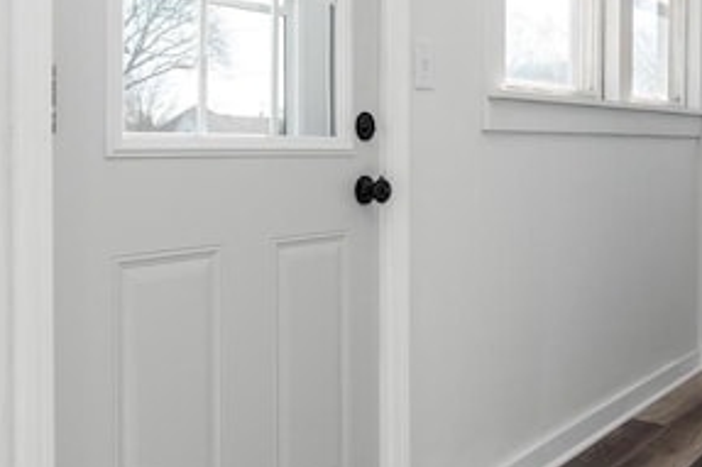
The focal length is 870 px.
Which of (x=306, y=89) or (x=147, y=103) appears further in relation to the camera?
(x=306, y=89)

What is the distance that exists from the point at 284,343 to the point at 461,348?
61 centimetres

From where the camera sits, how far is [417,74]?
199cm

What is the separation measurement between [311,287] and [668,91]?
2.40 metres

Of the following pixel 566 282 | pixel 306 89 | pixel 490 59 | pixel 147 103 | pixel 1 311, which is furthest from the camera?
pixel 566 282

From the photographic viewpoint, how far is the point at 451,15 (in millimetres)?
2107

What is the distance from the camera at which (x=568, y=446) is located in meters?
2.70

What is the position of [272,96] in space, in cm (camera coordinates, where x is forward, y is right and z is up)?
(173, -15, 27)

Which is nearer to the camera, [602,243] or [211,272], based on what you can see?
[211,272]

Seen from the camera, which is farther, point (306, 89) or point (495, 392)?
point (495, 392)

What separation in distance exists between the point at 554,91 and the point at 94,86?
1668 millimetres

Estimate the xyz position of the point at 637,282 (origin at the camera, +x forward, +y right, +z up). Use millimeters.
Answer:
(3137, 1068, -182)

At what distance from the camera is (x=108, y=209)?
145 cm

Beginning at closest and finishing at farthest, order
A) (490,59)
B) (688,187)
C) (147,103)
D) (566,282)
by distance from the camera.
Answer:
(147,103) < (490,59) < (566,282) < (688,187)

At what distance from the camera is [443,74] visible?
2085 mm

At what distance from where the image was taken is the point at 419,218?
2032mm

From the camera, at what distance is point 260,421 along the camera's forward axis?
1.72m

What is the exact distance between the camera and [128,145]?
1.46 meters

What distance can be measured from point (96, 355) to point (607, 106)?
1.94m

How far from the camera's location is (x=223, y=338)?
5.37ft

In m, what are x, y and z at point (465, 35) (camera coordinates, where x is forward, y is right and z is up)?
(2.16, 0.29, 0.51)

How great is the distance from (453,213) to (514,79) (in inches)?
25.0

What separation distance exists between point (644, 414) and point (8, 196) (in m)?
2.52
